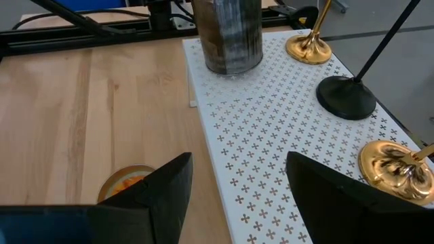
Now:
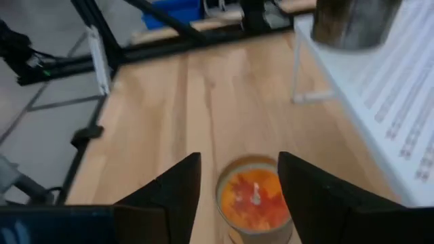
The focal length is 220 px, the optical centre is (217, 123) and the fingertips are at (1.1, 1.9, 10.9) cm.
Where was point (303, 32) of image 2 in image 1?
[188, 54]
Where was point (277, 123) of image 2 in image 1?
[174, 126]
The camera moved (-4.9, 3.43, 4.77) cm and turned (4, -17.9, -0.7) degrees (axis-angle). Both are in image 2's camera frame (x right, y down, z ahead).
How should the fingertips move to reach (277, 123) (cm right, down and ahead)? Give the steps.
In image 1: (174, 126)
Lens distortion: small
Without the rotation = (174, 126) rotated by (-4, 17.9, 0.7) degrees = (243, 141)
Shift in x = 243 - 277 = -34 px
Pixels from centre = 243 - 217 = 26 px
Depth = (focal length * move right - pixels from centre * move ahead) / shift = (220 * (-4.9) - 26 * 4.77) / (-34) = (-1078 - 124.02) / (-34) = -1202.02 / (-34) = 35.4 cm
Right of the camera = (x - centre x) * depth / focal length = (277 - 217) * 35.4 / 220 = 9.7 cm
Down from the camera = (y - centre y) * depth / focal length = (123 - 123) * 35.4 / 220 = 0.0 cm
From the fingertips = (right, down, depth) - fingertips = (9.7, 0.0, 35.4) - (1.1, 1.9, 10.9) = (8.6, -1.9, 24.5) cm
Between the fingers? no
